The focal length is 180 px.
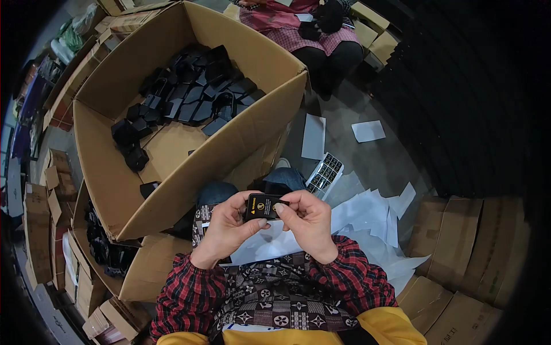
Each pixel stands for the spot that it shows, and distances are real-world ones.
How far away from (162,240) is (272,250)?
481mm

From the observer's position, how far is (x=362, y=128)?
2.779ft

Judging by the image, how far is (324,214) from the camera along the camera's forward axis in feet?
0.723

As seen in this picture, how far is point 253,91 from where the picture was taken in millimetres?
523

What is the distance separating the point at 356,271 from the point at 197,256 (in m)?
0.252

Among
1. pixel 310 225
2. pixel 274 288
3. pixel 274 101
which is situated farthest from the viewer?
pixel 274 288

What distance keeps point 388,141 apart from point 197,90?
3.337ft

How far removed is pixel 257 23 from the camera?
0.500 metres

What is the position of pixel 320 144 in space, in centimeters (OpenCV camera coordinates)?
(26.6, -18.3, 82.8)

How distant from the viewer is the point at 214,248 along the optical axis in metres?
0.220

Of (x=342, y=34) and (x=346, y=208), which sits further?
(x=346, y=208)

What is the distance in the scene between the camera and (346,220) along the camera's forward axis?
76.8cm

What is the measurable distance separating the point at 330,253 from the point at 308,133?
70.6cm

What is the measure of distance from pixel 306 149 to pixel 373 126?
1.513ft

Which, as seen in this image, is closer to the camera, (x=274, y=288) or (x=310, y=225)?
(x=310, y=225)

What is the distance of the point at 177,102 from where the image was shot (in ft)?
1.667

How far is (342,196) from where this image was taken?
2.635ft

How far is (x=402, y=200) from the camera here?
826mm

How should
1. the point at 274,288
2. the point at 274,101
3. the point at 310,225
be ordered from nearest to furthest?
the point at 310,225 → the point at 274,101 → the point at 274,288

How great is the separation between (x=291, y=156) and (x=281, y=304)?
67.7 centimetres

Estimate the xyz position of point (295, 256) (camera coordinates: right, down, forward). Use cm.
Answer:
(6.6, 17.1, 37.7)

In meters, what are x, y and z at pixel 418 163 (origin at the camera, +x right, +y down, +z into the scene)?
(0.952, -0.118, 0.798)
